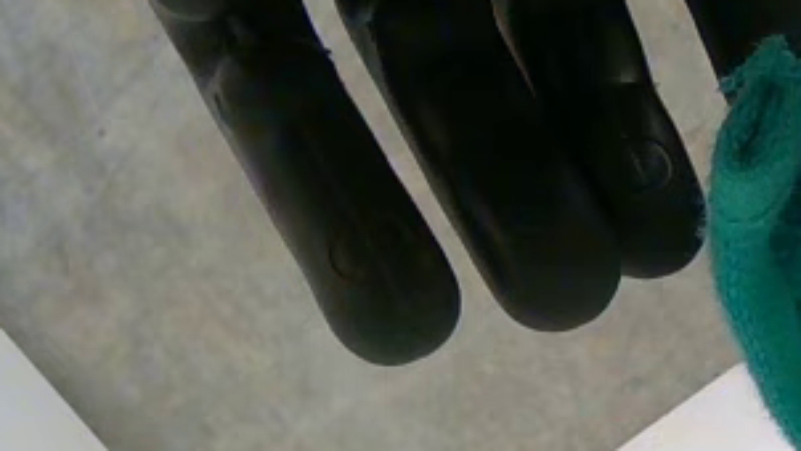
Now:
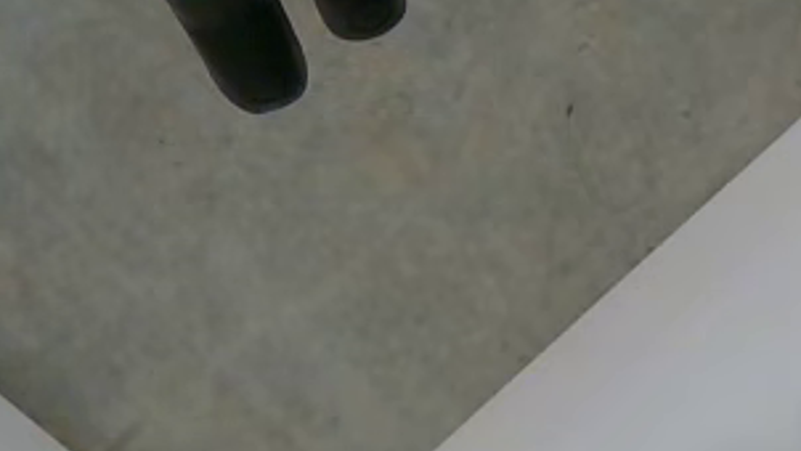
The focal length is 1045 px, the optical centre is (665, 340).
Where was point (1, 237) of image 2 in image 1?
[124, 295]
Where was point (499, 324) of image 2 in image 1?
[567, 428]
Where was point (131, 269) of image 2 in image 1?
[236, 337]
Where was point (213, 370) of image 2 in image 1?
[295, 439]
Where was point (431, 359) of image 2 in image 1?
out of view
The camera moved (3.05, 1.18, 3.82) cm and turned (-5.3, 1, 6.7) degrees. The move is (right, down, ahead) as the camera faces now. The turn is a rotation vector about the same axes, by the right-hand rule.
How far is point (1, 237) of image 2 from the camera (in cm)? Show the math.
In image 1: (124, 295)
Lens distortion: too large to triangulate
Depth ~ 58.8 cm
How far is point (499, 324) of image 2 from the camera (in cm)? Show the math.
In image 1: (567, 428)
Lens distortion: small
Without the rotation = (567, 428) rotated by (5.3, -1, -6.7) degrees = (554, 343)
Parallax in x = 554 - 499 = 55 px
Pixels from centre = 554 - 665 = -111 px
Depth = (focal length * move right - pixels from centre * move ahead) / parallax = (1045 * 3.05 - (-111) * 3.82) / 55 = (3187.25 - (-424.02)) / 55 = 3611.27 / 55 = 65.7 cm
